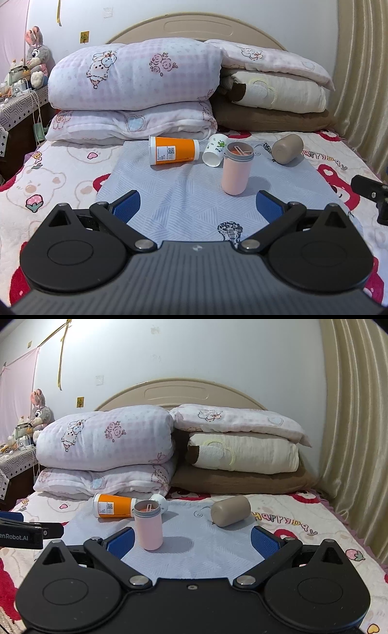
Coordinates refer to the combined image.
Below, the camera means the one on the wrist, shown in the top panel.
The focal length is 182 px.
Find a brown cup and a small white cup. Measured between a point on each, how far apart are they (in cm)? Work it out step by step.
Brown cup: at (287, 148), depth: about 49.5 cm
Small white cup: at (216, 150), depth: about 49.4 cm
Gap across the image: about 21.9 cm
Depth gap = 49.5 - 49.4 = 0.1 cm
Total distance = sqrt(gap across the image^2 + depth gap^2) = sqrt(21.9^2 + 0.1^2) = 21.9 cm
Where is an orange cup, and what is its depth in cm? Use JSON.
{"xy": [173, 154], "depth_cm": 48.4}
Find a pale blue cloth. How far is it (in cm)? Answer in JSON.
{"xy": [183, 191], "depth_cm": 41.9}
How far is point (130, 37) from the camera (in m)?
0.896
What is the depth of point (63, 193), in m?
0.393
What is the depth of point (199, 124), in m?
0.610
